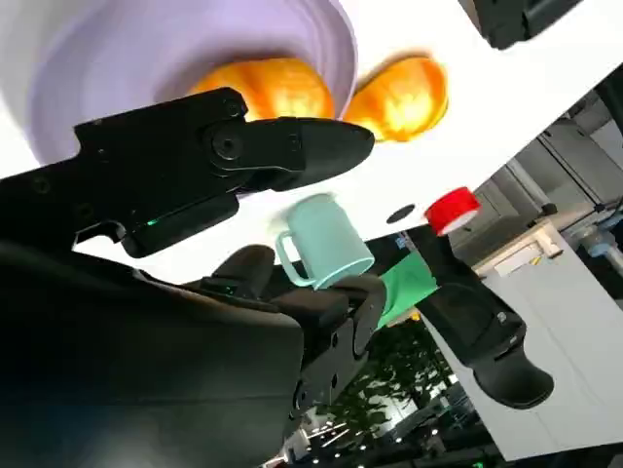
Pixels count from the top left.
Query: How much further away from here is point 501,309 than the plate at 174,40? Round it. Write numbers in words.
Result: One hundred twenty-seven centimetres
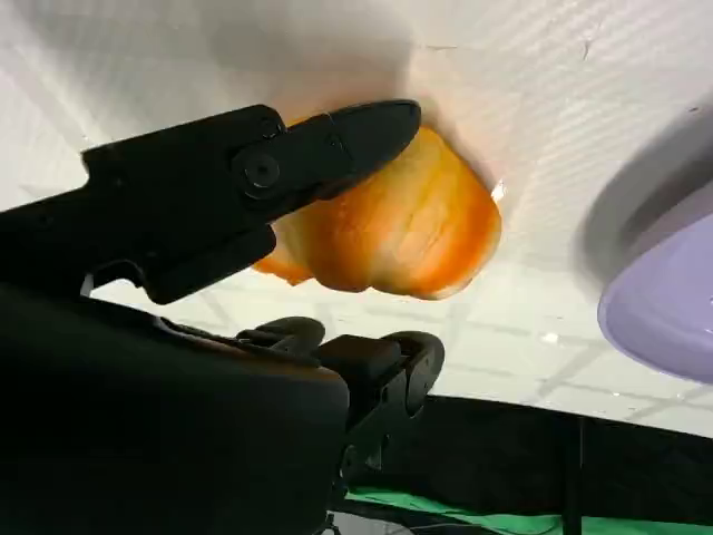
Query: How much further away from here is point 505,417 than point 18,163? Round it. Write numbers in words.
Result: Forty-nine centimetres
